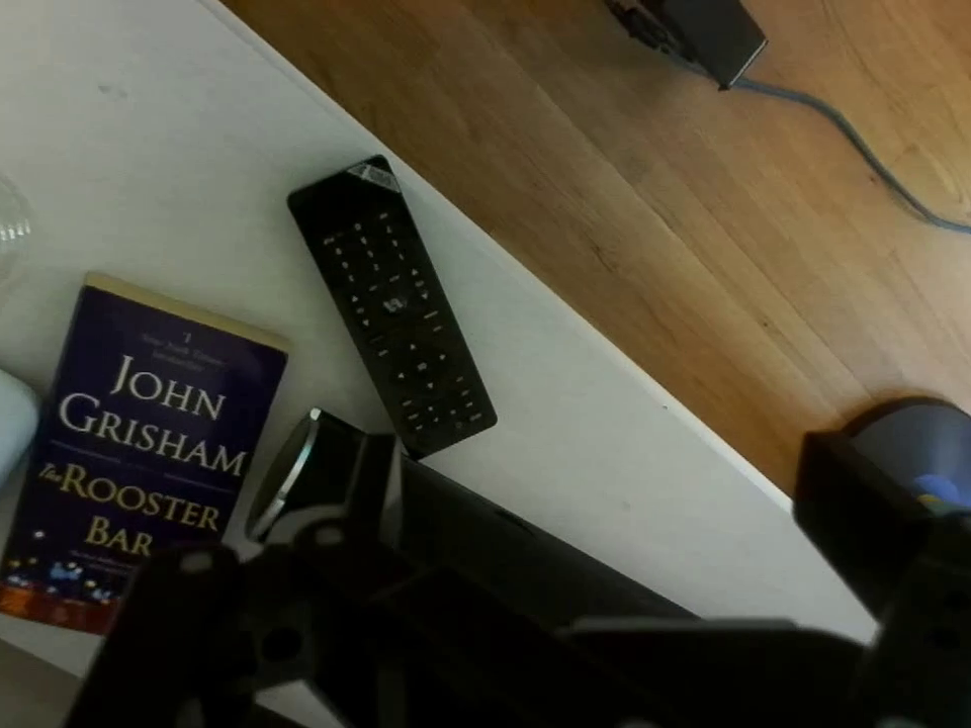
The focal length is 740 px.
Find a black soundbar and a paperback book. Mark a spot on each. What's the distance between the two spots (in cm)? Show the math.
Black soundbar: pixel (498, 546), depth ~ 41.6 cm
Paperback book: pixel (146, 444), depth ~ 38.6 cm
Difference in the image plane ~ 19.4 cm
Depth difference = 41.6 - 38.6 = 3.0 cm
Distance = sqrt(difference in the image plane**2 + depth difference**2) = sqrt(19.4**2 + 3.0**2) = 19.6 cm
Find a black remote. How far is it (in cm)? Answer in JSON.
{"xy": [392, 302], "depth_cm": 38.9}
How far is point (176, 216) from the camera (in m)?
0.385
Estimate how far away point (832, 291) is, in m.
1.174
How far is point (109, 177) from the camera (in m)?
0.374
